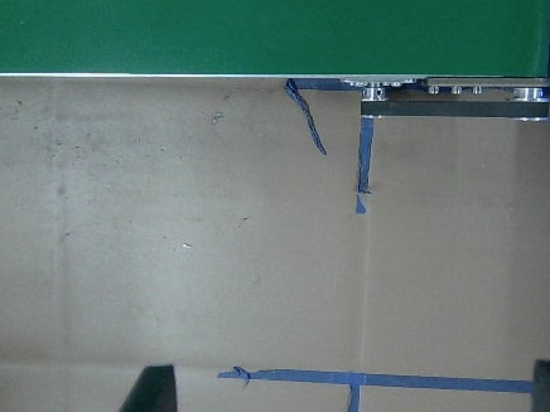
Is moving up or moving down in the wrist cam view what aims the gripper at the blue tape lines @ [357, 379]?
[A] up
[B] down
B
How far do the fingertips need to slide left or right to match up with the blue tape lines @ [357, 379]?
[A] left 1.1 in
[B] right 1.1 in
B
